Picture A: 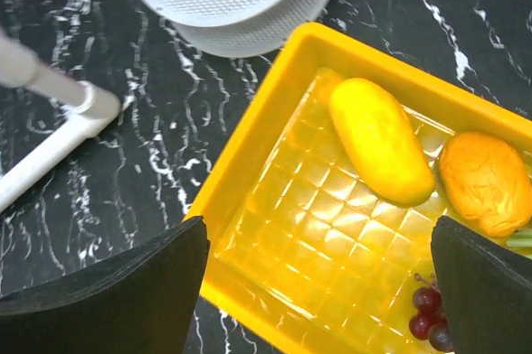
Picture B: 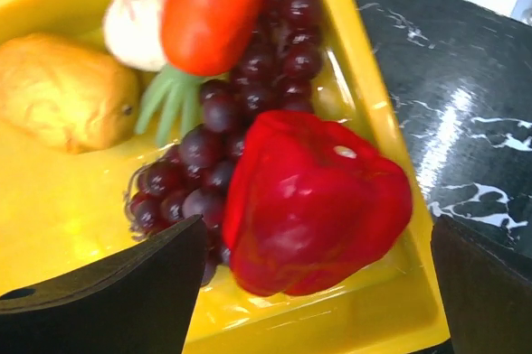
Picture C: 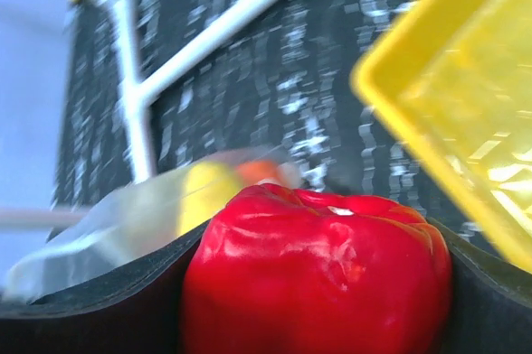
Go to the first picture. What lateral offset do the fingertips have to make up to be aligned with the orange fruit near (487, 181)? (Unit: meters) 0.132 m right
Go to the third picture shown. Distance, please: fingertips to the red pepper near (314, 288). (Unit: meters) about 0.062 m
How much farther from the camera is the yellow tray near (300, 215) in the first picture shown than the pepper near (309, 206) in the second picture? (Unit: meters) 0.232 m
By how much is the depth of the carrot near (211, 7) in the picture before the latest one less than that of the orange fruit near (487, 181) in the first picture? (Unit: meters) 0.120 m
